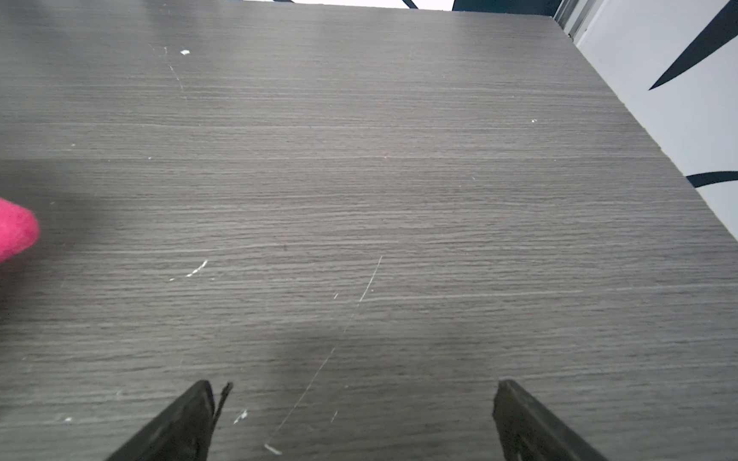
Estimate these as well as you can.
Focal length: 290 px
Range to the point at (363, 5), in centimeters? 35.4
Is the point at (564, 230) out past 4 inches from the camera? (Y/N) Y
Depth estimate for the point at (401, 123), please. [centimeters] 22.6
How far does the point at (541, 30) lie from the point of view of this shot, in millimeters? 339
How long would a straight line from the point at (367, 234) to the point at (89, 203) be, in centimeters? 16.1
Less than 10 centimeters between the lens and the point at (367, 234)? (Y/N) N
